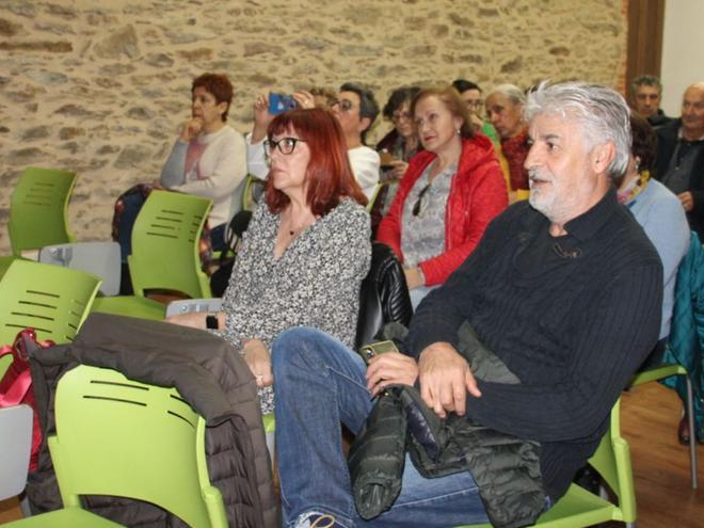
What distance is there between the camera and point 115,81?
6077 mm

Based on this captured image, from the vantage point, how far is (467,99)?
6.71 meters

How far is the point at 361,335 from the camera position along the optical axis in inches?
105

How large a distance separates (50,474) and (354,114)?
11.9 ft

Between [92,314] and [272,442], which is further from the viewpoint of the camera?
[272,442]

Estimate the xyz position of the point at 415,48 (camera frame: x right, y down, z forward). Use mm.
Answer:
(510, -1731, 7584)

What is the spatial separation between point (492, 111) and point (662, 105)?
11.4ft

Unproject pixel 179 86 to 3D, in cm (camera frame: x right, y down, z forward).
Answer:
(-116, -119, 635)

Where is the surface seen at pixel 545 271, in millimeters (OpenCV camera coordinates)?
(424, 16, 2069)

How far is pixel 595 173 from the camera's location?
2092 millimetres

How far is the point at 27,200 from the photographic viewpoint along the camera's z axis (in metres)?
5.02

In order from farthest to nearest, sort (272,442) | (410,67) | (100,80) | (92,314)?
(410,67), (100,80), (272,442), (92,314)

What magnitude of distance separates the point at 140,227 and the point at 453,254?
1.35 m

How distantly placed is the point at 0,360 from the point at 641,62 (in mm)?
7629

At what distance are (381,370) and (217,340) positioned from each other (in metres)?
0.38

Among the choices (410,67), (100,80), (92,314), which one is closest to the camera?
(92,314)

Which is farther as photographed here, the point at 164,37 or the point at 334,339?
the point at 164,37

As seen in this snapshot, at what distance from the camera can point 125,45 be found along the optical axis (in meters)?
6.07

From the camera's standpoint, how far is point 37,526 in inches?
76.3

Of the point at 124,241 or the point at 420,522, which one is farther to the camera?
the point at 124,241

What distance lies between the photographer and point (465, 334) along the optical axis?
7.18ft

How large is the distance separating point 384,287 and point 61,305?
0.94 metres

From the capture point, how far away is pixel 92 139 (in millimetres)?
6040
